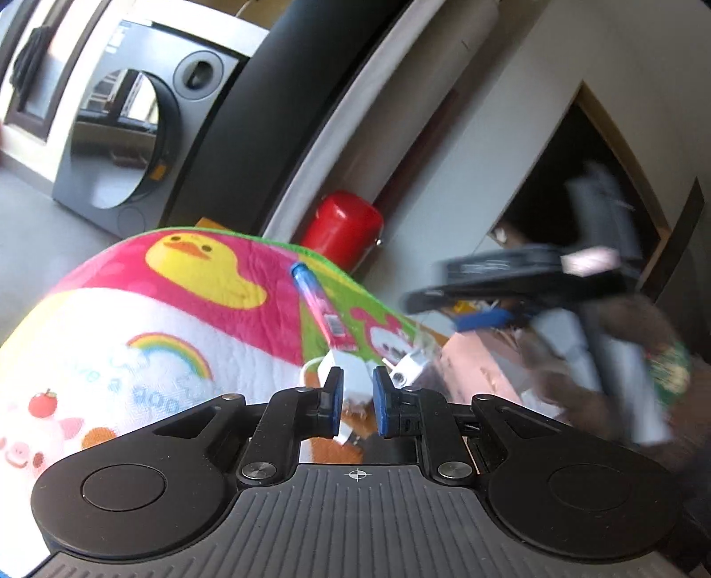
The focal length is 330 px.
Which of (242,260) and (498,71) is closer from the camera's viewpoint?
(242,260)

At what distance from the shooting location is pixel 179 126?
35.75 inches

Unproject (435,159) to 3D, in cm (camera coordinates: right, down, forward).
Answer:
(41.2, -69.9, 161.0)

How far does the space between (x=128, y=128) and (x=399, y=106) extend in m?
1.067

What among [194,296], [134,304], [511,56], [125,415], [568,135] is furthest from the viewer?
[568,135]

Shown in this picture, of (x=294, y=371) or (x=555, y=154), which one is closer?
(x=294, y=371)

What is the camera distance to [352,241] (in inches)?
45.63

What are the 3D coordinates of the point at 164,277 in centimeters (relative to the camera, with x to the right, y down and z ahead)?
(-15.1, -1.3, 23.2)

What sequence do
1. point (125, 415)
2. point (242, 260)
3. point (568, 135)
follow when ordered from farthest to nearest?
point (568, 135)
point (242, 260)
point (125, 415)

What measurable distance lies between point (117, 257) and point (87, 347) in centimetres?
13.0

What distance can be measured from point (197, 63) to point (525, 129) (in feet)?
5.281

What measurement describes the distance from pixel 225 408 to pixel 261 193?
3.636ft

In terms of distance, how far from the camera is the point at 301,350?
0.876 feet

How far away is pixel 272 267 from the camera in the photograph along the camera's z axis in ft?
1.173

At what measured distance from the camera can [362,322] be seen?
0.378 meters

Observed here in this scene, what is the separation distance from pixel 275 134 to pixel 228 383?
1018 millimetres

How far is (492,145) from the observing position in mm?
1527

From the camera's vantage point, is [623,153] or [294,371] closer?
[294,371]

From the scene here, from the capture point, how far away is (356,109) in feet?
3.237

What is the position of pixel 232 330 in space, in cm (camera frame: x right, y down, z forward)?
(-9.1, 2.7, 23.1)

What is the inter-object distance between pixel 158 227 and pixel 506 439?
1275 millimetres

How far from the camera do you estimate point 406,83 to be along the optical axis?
1189 millimetres

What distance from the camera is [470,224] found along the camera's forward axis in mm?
1711
